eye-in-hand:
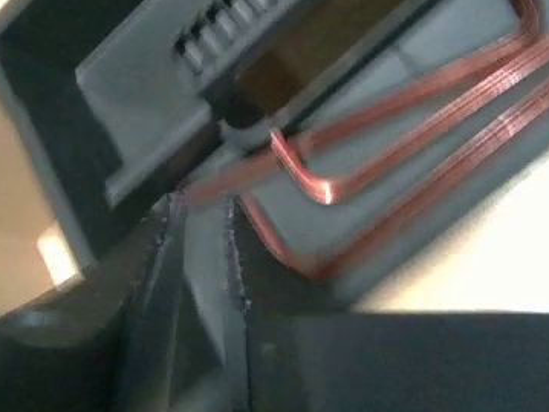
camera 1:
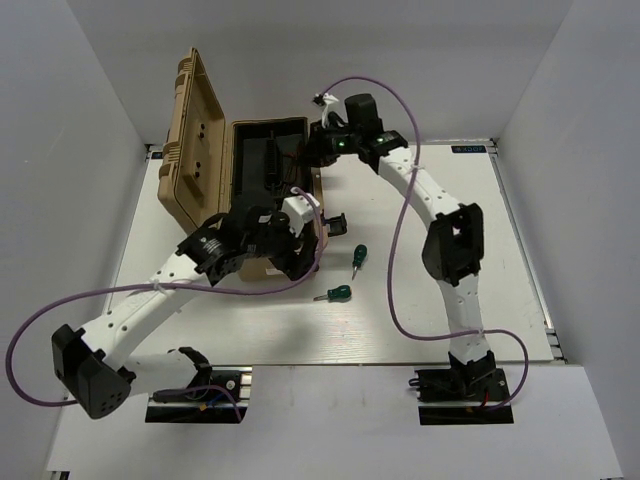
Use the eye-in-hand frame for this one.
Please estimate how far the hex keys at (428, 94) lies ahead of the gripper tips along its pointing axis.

Around 0.068 m.

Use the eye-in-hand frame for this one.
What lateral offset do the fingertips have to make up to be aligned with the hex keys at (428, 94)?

Right by 0.078 m.

